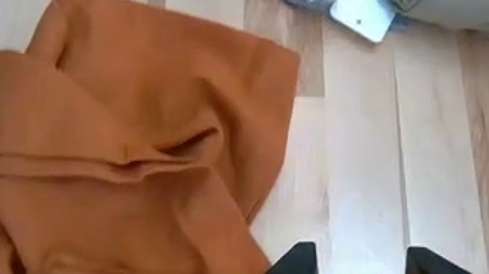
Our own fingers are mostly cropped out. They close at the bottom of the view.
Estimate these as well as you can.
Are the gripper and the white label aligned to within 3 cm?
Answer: no
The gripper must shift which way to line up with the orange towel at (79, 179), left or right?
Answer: left
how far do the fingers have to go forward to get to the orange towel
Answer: 8.6 cm
